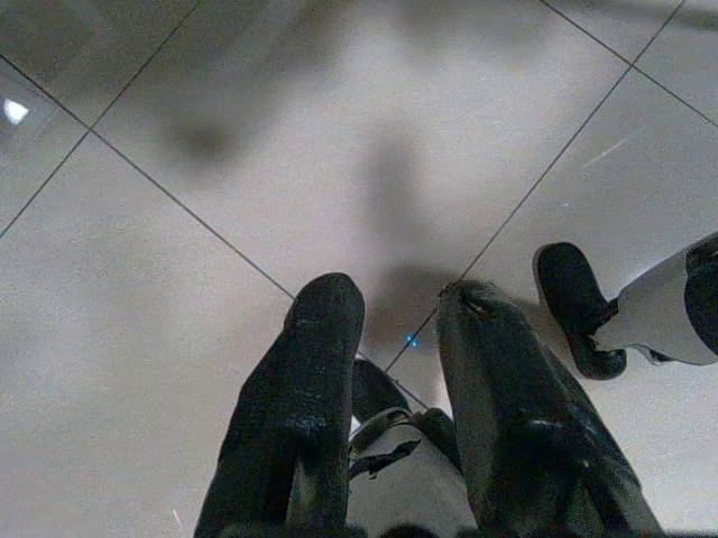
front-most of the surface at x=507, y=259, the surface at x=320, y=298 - the surface at x=320, y=298
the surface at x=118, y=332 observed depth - 24.9 inches
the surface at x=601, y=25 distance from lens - 24.7 inches
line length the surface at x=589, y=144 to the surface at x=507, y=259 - 7.8 inches
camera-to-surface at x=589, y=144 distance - 24.5 inches
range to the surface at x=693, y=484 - 23.4 inches
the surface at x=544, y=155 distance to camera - 24.5 inches
